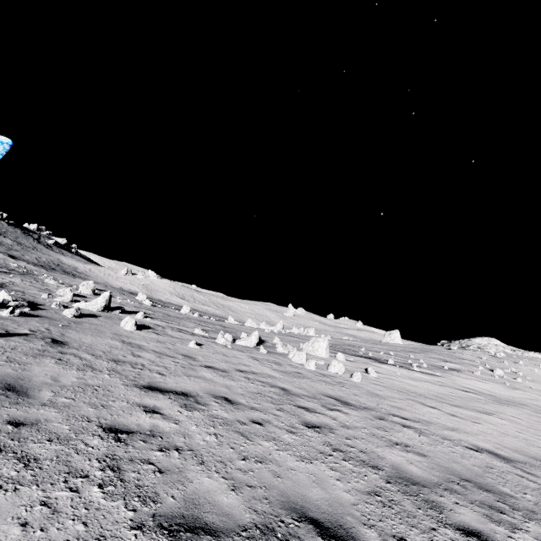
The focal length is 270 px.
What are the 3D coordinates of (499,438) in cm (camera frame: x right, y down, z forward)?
(728, 535, 862)

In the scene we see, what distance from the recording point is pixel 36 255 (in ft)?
202

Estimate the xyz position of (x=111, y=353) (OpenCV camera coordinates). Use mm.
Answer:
(-5076, 2652, 8617)

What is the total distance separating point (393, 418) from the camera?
8234mm

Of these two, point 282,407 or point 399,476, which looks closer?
point 399,476

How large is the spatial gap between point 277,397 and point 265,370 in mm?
2908

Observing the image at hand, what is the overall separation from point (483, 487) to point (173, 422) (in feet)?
20.5

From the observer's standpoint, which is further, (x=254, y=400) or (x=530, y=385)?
(x=530, y=385)

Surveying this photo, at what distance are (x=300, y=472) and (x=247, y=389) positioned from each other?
151 inches

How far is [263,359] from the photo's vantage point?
12.7 meters

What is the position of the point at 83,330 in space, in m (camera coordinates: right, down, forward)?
(-7.47, 2.41, 10.79)

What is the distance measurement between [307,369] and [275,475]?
8.42 meters

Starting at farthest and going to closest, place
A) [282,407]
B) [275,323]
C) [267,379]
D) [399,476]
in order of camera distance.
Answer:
[275,323], [267,379], [282,407], [399,476]

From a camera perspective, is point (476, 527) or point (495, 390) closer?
point (476, 527)

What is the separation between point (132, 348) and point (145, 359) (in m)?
1.38

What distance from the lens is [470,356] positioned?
2844cm

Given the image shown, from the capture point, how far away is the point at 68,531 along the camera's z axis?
2.60 m

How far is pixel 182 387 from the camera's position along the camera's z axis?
23.2ft

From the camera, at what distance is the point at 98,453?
379 cm

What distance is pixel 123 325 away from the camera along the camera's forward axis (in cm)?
1359

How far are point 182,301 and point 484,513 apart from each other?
70.0 m

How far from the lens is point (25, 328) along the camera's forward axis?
915 cm

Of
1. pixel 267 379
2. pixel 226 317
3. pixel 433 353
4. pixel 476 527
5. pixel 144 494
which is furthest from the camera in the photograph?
pixel 226 317
